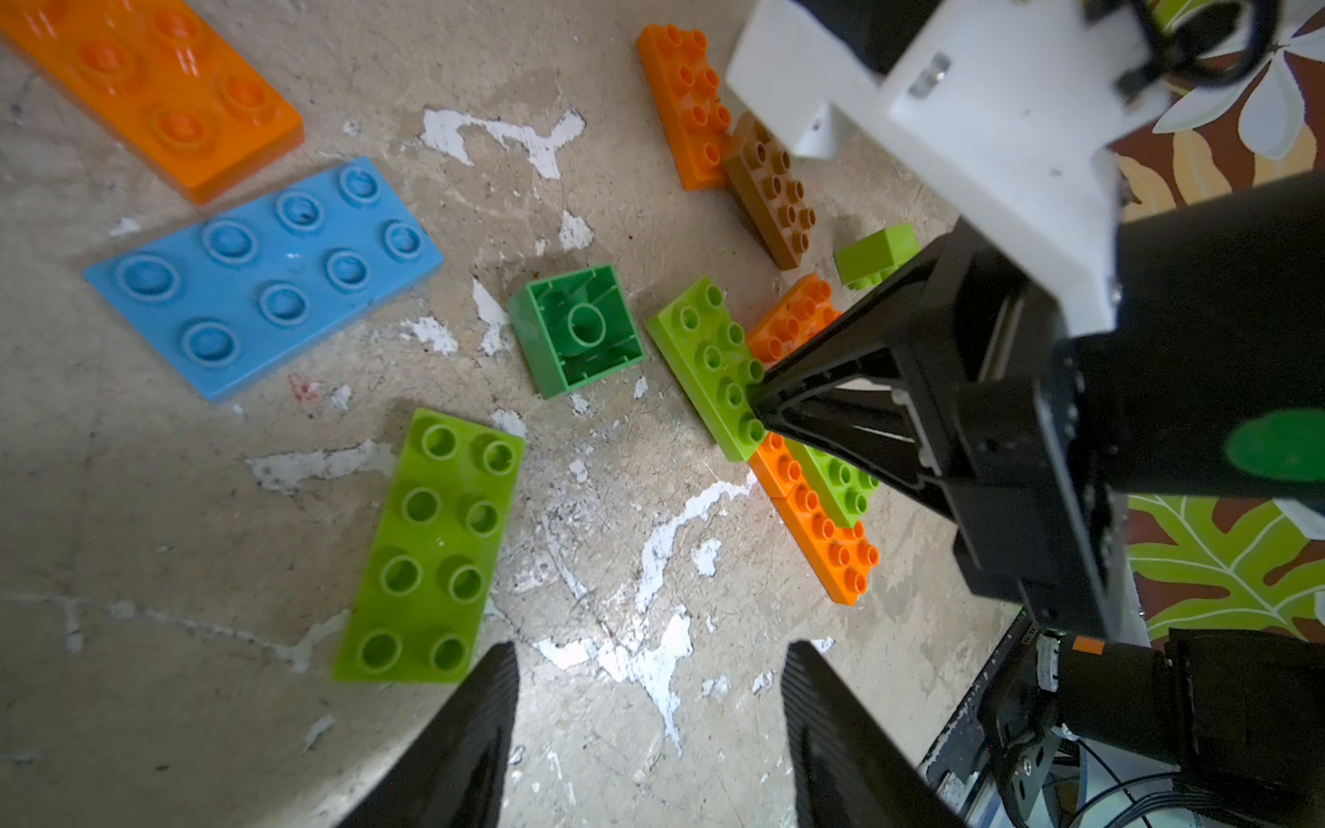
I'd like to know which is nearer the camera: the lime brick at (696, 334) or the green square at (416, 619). The green square
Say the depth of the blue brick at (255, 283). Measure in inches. 4.3 inches
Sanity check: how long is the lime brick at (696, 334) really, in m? 0.061 meters
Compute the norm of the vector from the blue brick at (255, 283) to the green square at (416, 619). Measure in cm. 8.4 centimeters
